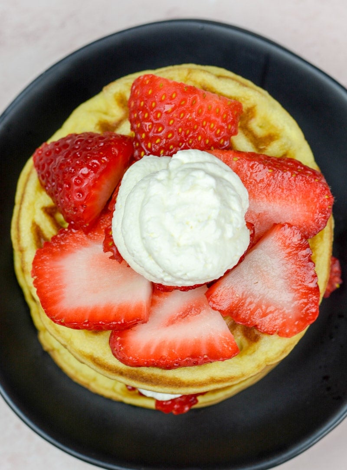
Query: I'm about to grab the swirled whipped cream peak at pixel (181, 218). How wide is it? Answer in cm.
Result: 3.5 cm
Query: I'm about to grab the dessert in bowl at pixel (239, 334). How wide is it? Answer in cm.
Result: 10.0 cm
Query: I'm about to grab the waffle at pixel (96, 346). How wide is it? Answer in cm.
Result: 10.4 cm
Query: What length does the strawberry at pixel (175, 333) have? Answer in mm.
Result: 34 mm
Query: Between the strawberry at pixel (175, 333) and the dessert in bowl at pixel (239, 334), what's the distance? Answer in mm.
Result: 25 mm
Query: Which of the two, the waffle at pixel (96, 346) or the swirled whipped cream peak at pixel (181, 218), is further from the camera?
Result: the waffle
